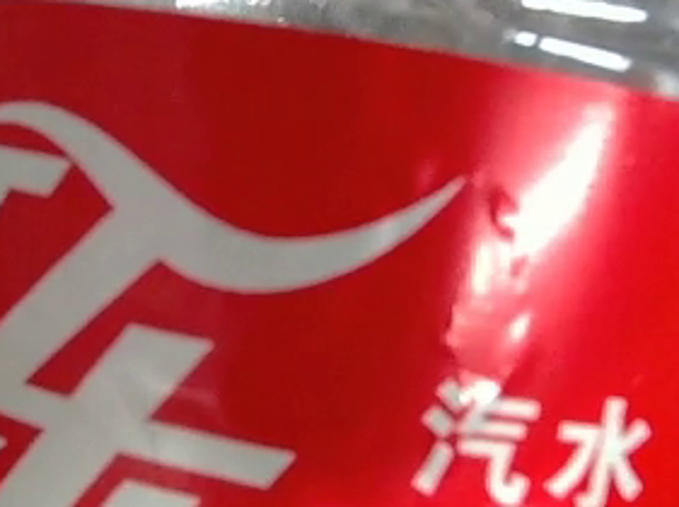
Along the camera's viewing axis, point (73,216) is 4.9 centimeters out.
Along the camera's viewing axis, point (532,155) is 5.0 centimeters out.
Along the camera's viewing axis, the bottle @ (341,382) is 4.9 centimeters out.
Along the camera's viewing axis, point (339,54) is 4.8 centimeters out.
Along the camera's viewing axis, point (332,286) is 4.9 centimeters out.
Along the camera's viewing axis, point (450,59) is 4.9 centimeters out.
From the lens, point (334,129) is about 4.8 centimeters away.
